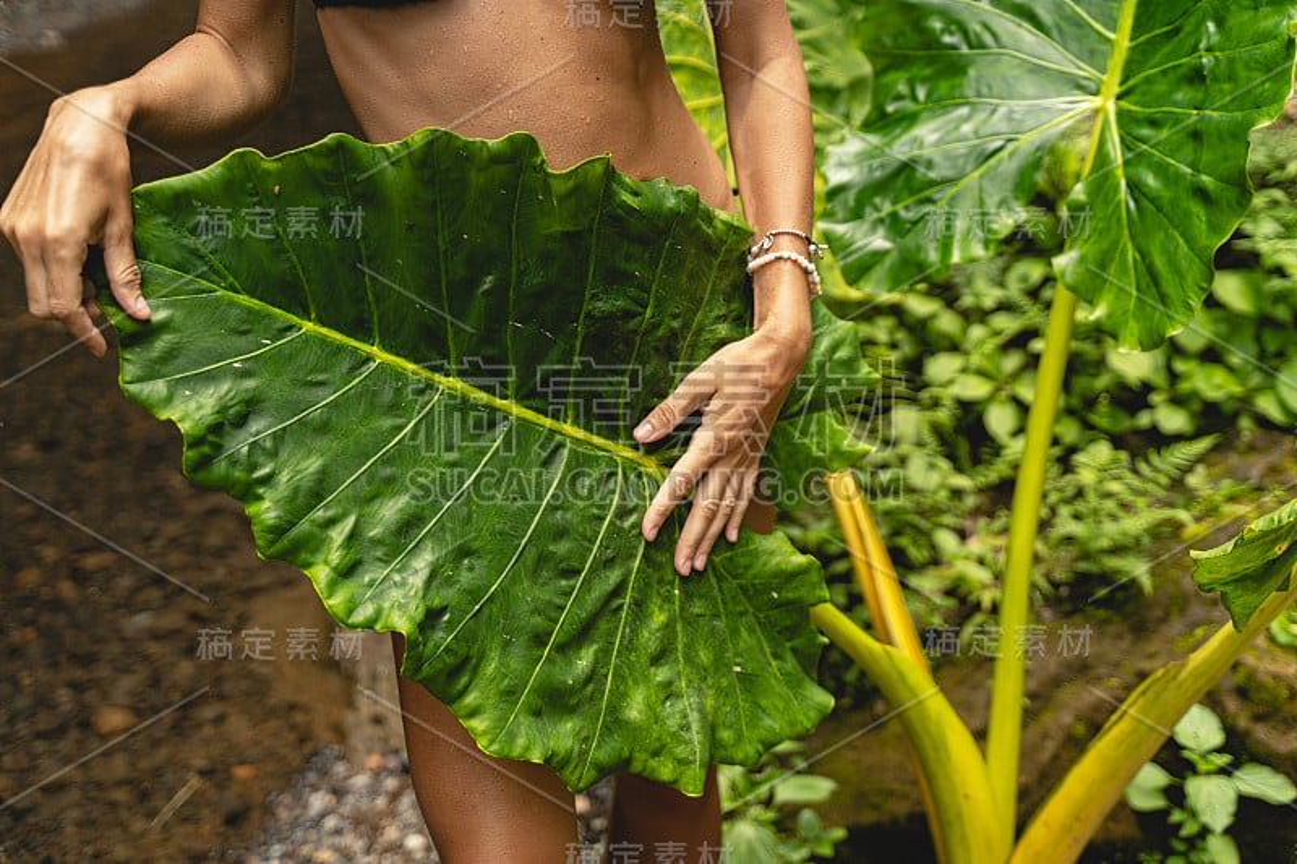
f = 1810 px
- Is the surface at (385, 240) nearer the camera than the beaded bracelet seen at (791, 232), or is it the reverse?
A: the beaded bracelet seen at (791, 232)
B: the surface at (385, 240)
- B
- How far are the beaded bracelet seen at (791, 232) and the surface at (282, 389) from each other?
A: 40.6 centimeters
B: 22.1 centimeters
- A
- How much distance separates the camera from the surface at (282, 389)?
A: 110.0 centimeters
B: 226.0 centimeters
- A
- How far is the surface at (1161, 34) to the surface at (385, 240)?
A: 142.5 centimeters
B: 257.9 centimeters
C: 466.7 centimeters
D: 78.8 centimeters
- D
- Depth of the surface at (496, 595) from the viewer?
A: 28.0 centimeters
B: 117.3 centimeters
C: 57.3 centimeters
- B
